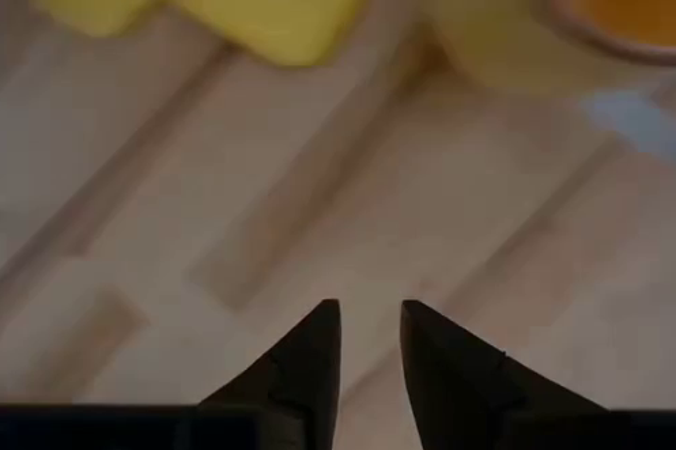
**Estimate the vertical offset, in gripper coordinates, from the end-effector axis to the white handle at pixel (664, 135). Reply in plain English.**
The up/down offset of the white handle at pixel (664, 135) from the tool axis, in the end effector's frame, is 3.8cm up.

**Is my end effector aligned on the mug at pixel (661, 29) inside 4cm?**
No

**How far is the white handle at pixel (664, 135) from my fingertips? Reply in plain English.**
Distance from the claw tips to the white handle at pixel (664, 135) is estimated at 16.1cm.

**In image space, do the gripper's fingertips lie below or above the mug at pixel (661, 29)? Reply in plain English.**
In the 2D image, the gripper's fingertips are below the mug at pixel (661, 29).

